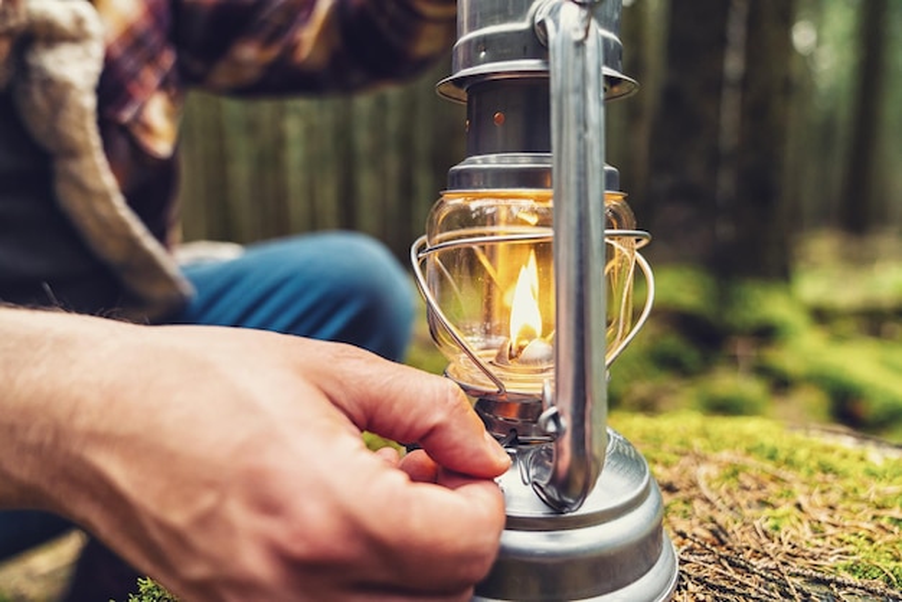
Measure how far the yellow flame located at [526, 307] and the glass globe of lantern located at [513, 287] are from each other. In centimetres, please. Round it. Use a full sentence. The distance separating the yellow flame located at [526, 307] and the glass globe of lantern located at [513, 287] is roughly 2 cm.
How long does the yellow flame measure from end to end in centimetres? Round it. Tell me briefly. Physically, the yellow flame is about 4 cm in length.
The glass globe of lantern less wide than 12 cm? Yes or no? yes
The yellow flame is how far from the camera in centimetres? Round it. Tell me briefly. The yellow flame is at a depth of 35 cm.
